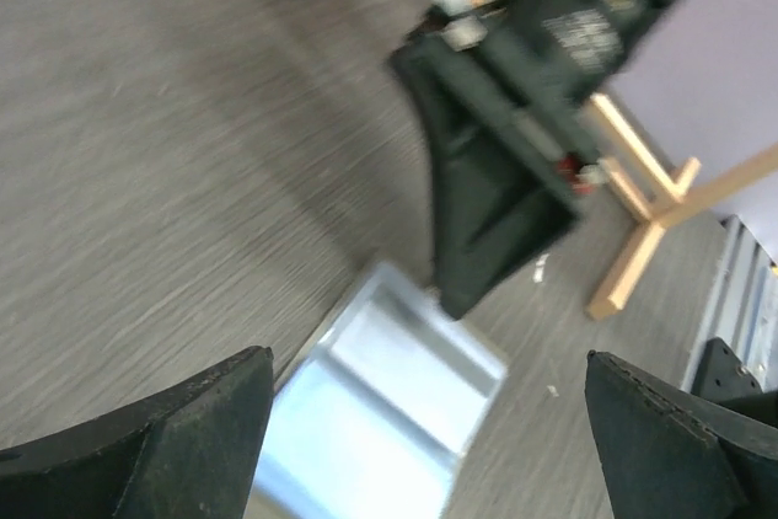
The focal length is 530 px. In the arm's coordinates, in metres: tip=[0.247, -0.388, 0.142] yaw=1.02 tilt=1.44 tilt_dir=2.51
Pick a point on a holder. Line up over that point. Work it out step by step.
Holder: at (373, 444)
Where the gripper would land: (300, 449)
Error right in the picture: about 0.034 m
Error up in the picture: about 0.007 m
Picture right, in the arm's axes = (cos(yaw), sin(yaw)) = (cos(1.02), sin(1.02)) = (0.523, 0.852)
Picture up, in the arm's axes = (-sin(yaw), cos(yaw)) = (-0.852, 0.523)
Move = error right * picture right + error up * picture up = 0.034 * (0.523, 0.852) + 0.007 * (-0.852, 0.523) = (0.012, 0.033) m
Goal = tip + move = (0.247, -0.388) + (0.012, 0.033) = (0.259, -0.355) m
Length of the move = sqrt(0.012^2 + 0.033^2) = 0.035 m
Lined up to begin with (within 0.02 m)? 0.035 >= 0.02, so no
